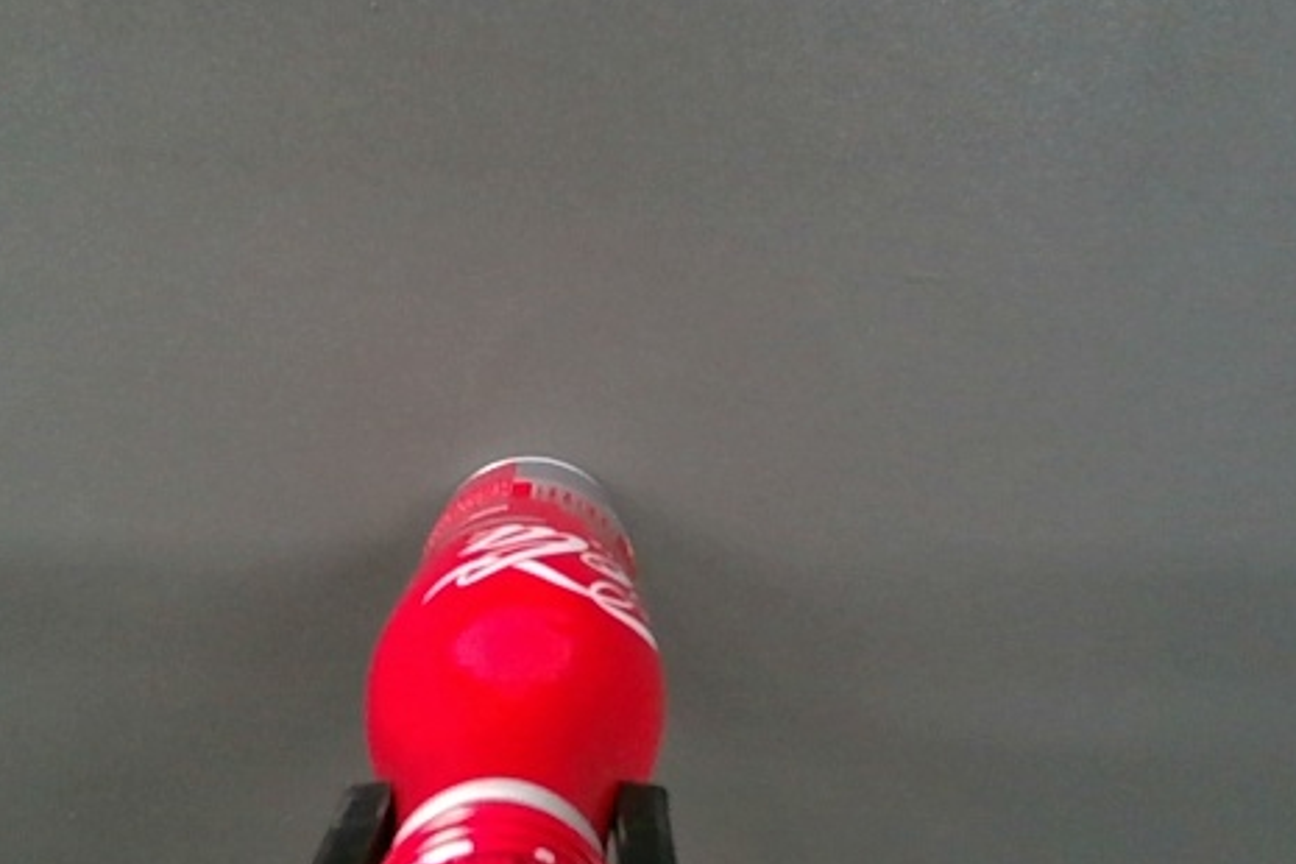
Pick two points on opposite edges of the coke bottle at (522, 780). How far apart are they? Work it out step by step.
True size ~ 3.5 cm
Edge pixels: (379, 775), (616, 784)
Apparent size = sqrt((616 - 379)**2 + (784 - 775)**2) = 237 px
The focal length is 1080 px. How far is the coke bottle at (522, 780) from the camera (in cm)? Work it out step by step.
Distance from the camera = focal length * true size / apparent size = 1080 * 3.5 / 237 = 15.9 cm
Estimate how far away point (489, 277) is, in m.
0.277
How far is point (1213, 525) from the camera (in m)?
0.292
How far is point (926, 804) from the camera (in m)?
0.305
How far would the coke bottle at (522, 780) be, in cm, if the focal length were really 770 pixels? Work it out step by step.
Distance from the camera = focal length * true size / apparent size = 770 * 3.5 / 237 = 11.4 cm
